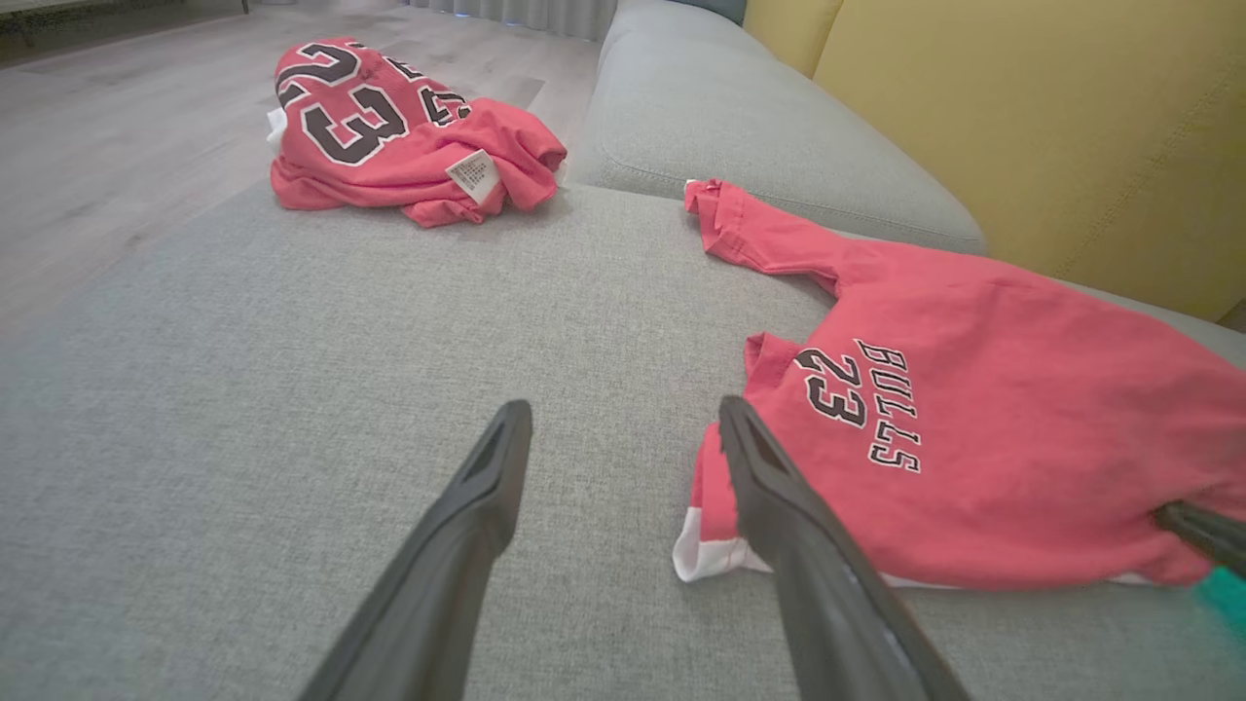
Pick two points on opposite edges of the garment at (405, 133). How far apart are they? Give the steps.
Real size ≈ 16.9 cm
Endpoints: (287, 118), (565, 155)
Size in the image = √((565 − 287)² + (155 − 118)²) = 280 px
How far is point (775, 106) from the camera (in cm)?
76.7
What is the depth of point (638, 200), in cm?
38.2
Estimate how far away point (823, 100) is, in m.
0.954
